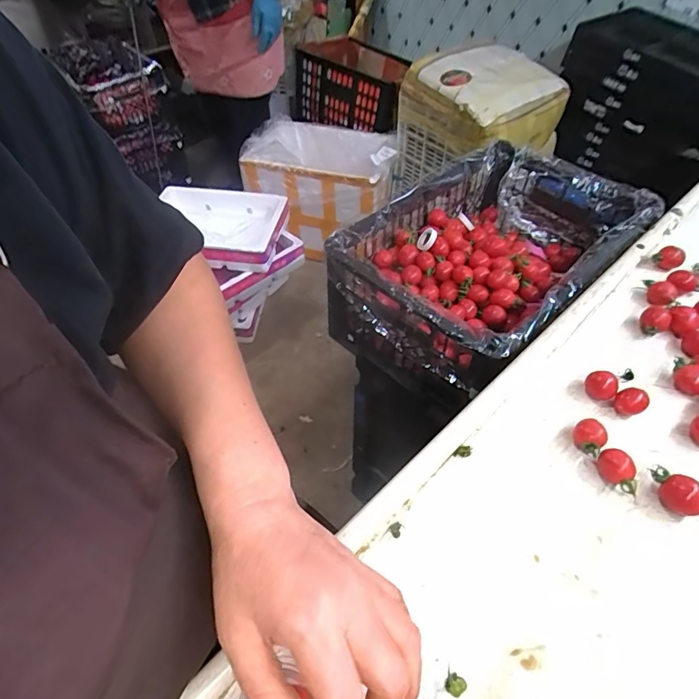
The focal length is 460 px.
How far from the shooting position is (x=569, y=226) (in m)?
0.819

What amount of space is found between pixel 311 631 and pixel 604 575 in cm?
25.7

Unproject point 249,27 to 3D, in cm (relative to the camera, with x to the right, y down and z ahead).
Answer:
(-30.2, -97.2, 138.4)

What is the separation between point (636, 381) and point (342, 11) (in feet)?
7.693

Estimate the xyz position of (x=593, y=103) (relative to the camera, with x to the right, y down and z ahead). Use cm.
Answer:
(83.0, -83.4, 156.0)

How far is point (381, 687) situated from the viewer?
21.9cm

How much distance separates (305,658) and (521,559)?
0.214 m

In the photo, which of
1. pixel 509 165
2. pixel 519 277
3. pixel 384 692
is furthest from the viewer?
pixel 509 165

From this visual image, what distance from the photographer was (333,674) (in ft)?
0.698

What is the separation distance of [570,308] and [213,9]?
140.4cm

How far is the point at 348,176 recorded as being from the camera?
1.494 meters

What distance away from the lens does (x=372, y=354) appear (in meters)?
0.695

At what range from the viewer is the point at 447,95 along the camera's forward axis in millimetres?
1356

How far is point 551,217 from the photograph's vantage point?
0.832 meters

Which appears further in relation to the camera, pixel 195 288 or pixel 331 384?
pixel 331 384

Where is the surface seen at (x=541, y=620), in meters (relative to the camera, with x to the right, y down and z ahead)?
(0.140, 0.197, 0.334)

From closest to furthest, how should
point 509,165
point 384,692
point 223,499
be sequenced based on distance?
point 384,692 < point 223,499 < point 509,165

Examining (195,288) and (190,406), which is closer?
(190,406)

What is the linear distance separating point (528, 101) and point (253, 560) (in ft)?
5.271

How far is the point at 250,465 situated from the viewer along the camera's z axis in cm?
28.9

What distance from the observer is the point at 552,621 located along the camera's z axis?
33.3 centimetres

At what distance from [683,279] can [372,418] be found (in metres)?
0.512

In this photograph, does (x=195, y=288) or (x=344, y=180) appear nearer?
(x=195, y=288)
